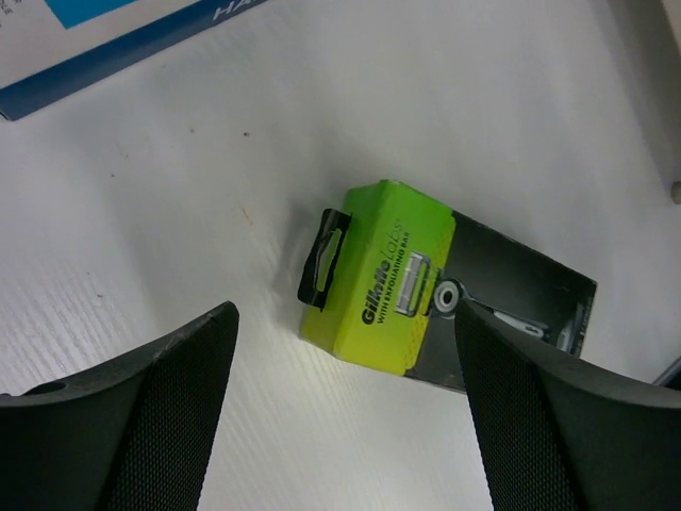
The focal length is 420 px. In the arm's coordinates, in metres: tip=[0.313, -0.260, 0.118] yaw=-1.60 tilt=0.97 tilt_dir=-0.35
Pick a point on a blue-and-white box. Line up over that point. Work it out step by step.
Blue-and-white box: at (60, 45)
Where the gripper would land: (269, 293)
Gap right in the picture ≈ -0.098 m
Gap up in the picture ≈ 0.107 m
Picture right, in the arm's axes = (cos(yaw), sin(yaw)) = (cos(-1.60), sin(-1.60)) = (-0.029, -1.000)
Picture up, in the arm's axes = (-sin(yaw), cos(yaw)) = (1.000, -0.029)
Move = gap right × picture right + gap up × picture up = -0.098 × (-0.029, -1.000) + 0.107 × (1.000, -0.029) = (0.110, 0.095) m
Target = tip + move = (0.313, -0.260) + (0.110, 0.095) = (0.423, -0.165) m
Distance to move = √(0.110² + 0.095²) = 0.145 m
Already lined up (within 0.02 m)? 0.145 ≥ 0.02, so no
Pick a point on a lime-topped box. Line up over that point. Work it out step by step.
Lime-topped box: at (394, 261)
Where the gripper would land: (269, 293)
Gap right in the picture ≈ 0.053 m
Gap up in the picture ≈ 0.019 m
Picture right, in the arm's axes = (cos(yaw), sin(yaw)) = (cos(-1.60), sin(-1.60)) = (-0.029, -1.000)
Picture up, in the arm's axes = (-sin(yaw), cos(yaw)) = (1.000, -0.029)
Move = gap right × picture right + gap up × picture up = 0.053 × (-0.029, -1.000) + 0.019 × (1.000, -0.029) = (0.017, -0.054) m
Target = tip + move = (0.313, -0.260) + (0.017, -0.054) = (0.330, -0.314) m
Distance to move = √(0.017² + (-0.054)²) = 0.057 m
Already lined up (within 0.02 m)? 0.057 ≥ 0.02, so no
